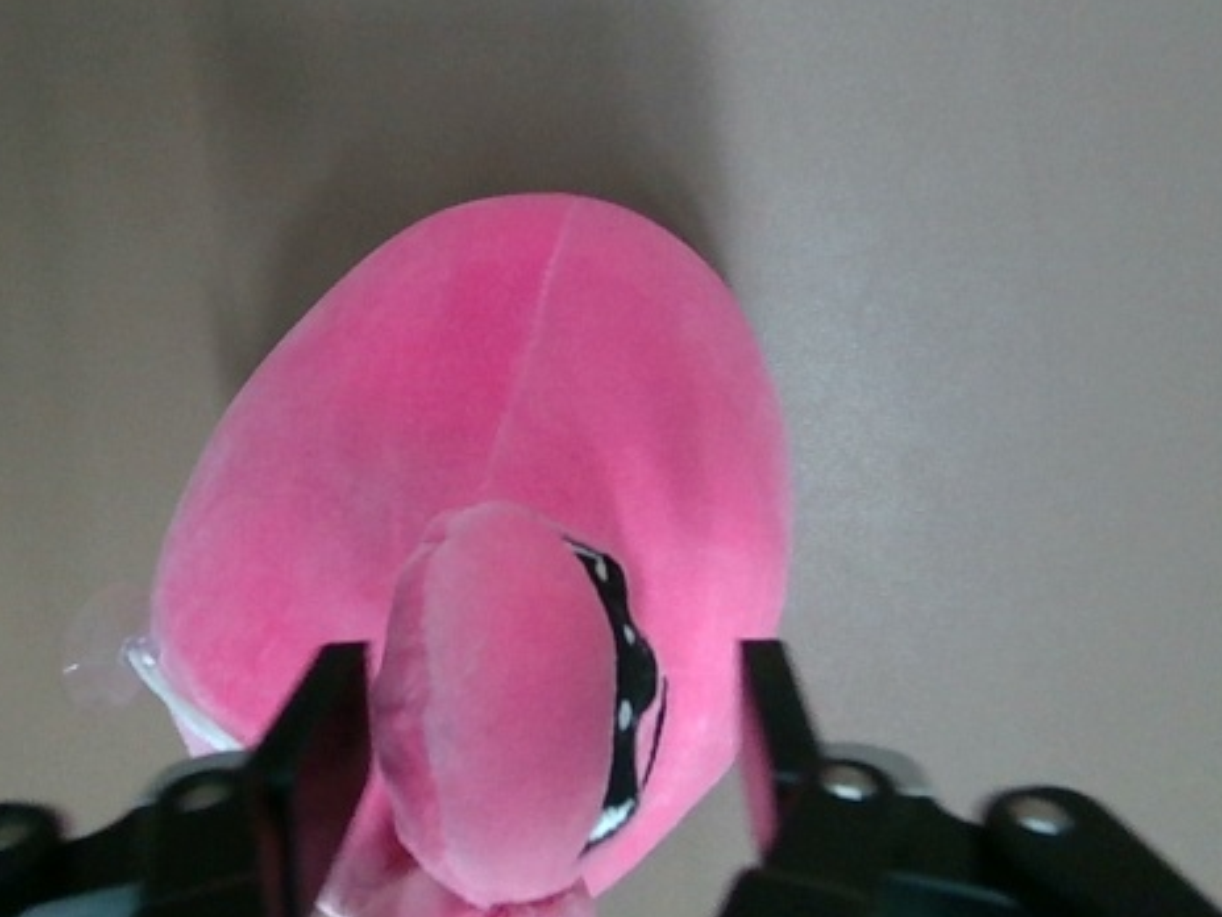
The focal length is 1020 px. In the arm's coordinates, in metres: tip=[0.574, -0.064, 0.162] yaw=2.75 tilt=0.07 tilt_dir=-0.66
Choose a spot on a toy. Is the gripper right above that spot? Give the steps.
Toy: at (499, 470)
Where the gripper would land: (552, 686)
Gap right in the image ≈ -0.014 m
Gap up in the image ≈ 0.027 m
Image right, in the arm's axes = (cos(yaw), sin(yaw)) = (cos(2.75), sin(2.75)) = (-0.924, 0.382)
Image up, in the arm's axes = (-sin(yaw), cos(yaw)) = (-0.382, -0.924)
Move = gap right * image right + gap up * image up = -0.014 * (-0.924, 0.382) + 0.027 * (-0.382, -0.924) = (0.003, -0.030) m
Target = tip + move = (0.574, -0.064) + (0.003, -0.030) = (0.577, -0.094) m
Distance to move = sqrt(0.003^2 + (-0.030)^2) = 0.030 m
Lined up (within 0.02 m)? 0.030 >= 0.02, so no
